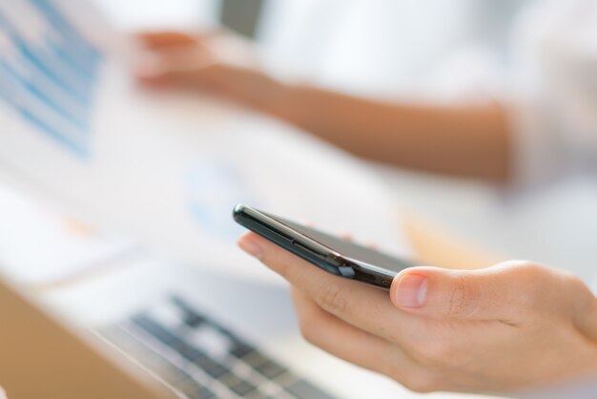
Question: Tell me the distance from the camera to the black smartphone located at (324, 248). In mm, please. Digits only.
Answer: 456

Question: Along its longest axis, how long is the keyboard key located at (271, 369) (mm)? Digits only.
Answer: 18

